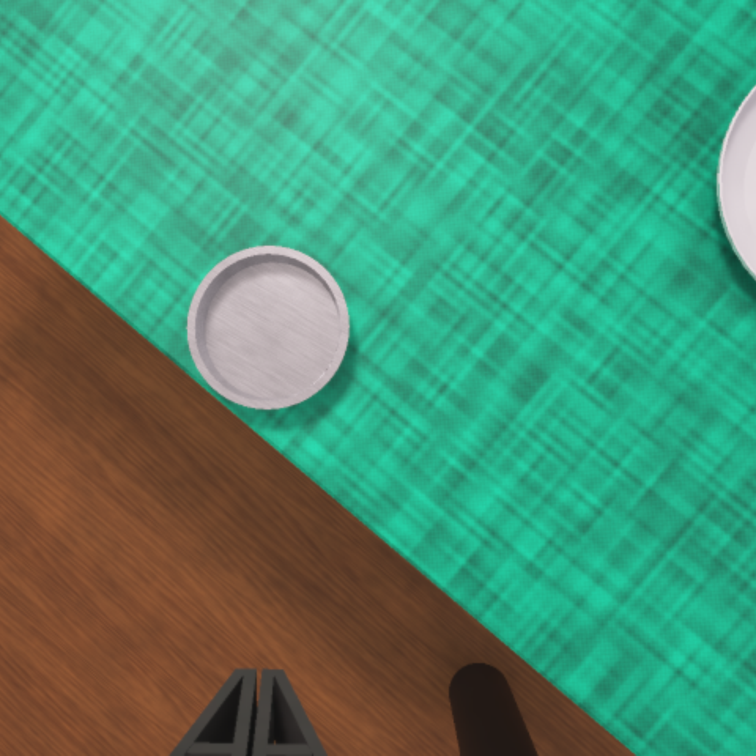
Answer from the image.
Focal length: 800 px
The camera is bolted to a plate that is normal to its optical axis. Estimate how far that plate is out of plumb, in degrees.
88
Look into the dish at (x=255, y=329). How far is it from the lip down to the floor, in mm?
13
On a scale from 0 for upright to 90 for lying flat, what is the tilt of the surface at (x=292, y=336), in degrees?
90
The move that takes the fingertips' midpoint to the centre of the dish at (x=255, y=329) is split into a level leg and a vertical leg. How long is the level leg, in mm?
98
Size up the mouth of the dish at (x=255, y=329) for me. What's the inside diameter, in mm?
69
